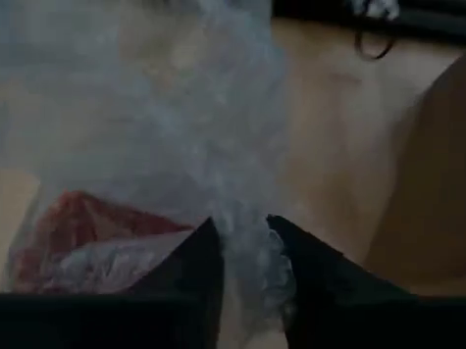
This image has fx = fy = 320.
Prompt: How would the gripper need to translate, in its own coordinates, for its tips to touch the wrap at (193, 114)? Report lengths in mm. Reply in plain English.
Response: It's 31 mm left, 3 mm up and 203 mm forward.

